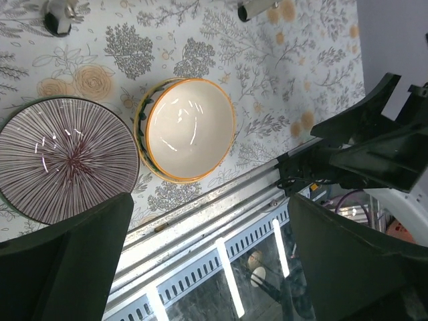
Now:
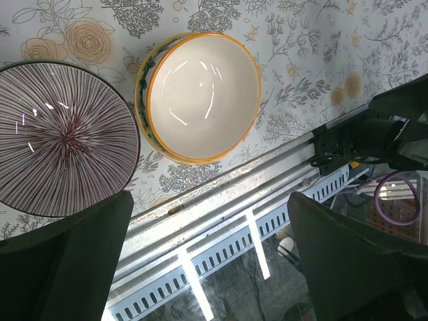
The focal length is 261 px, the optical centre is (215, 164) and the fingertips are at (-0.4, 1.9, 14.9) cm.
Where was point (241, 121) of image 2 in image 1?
[219, 148]
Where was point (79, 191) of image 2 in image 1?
[82, 206]
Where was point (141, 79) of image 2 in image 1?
[140, 112]
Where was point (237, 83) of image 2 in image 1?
[216, 117]
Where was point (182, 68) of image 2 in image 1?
[171, 105]
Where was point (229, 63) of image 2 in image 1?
[209, 102]
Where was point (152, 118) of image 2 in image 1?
[149, 143]
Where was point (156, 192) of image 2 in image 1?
[144, 211]
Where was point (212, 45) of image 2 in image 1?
[196, 87]
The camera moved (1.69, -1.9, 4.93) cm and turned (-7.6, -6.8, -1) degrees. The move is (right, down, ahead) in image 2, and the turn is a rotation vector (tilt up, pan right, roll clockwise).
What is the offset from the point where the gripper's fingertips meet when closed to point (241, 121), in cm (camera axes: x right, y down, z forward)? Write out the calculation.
In image 1: (219, 148)
Lens distortion: small
Corrected for the turn = (219, 148) rotated by (7.6, 6.8, 1) degrees = (251, 113)
Disparity in x = 251 - 241 = 10 px
Pixels from centre = 251 - 215 = 36 px
Depth = (focal length * move right - pixels from centre * move ahead) / disparity = (261 * 1.69 - 36 * 4.93) / 10 = (441.09 - 177.48) / 10 = 263.61 / 10 = 26.4 cm
Right of the camera = (x - centre x) * depth / focal length = (241 - 215) * 26.4 / 261 = 2.6 cm
Down from the camera = (y - centre y) * depth / focal length = (121 - 164) * 26.4 / 261 = -4.3 cm
Offset = (right, down, depth) - fingertips = (2.6, -4.3, 26.4) - (-0.4, 1.9, 14.9) = (3.0, -6.2, 11.5) cm
Between the fingers? no
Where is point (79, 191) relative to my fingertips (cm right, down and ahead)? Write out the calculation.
In image 1: (82, 206)
Lens distortion: small
Corrected for the turn = (82, 206) rotated by (7.6, 6.8, 1) degrees = (120, 168)
Disparity in x = 120 - 79 = 41 px
Pixels from centre = 120 - 215 = -95 px
Depth = (focal length * move right - pixels from centre * move ahead) / disparity = (261 * 1.69 - (-95) * 4.93) / 41 = (441.09 - (-468.35)) / 41 = 909.44 / 41 = 22.2 cm
Right of the camera = (x - centre x) * depth / focal length = (79 - 215) * 22.2 / 261 = -11.6 cm
Down from the camera = (y - centre y) * depth / focal length = (191 - 164) * 22.2 / 261 = 2.3 cm
Offset = (right, down, depth) - fingertips = (-11.6, 2.3, 22.2) - (-0.4, 1.9, 14.9) = (-11.2, 0.4, 7.3) cm
Between the fingers? no
